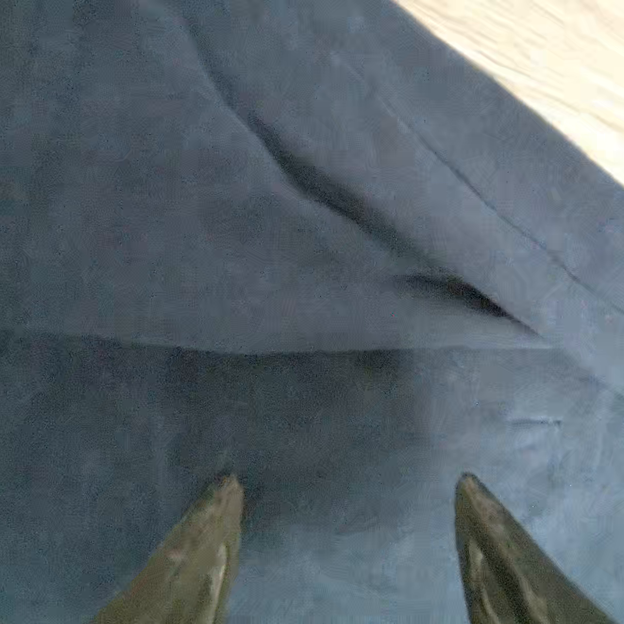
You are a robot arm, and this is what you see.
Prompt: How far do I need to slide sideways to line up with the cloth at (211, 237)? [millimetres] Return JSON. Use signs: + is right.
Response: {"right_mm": -32}

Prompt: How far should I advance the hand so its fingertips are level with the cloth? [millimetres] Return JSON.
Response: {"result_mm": 28}

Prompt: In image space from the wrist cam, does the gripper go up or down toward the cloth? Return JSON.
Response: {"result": "up"}

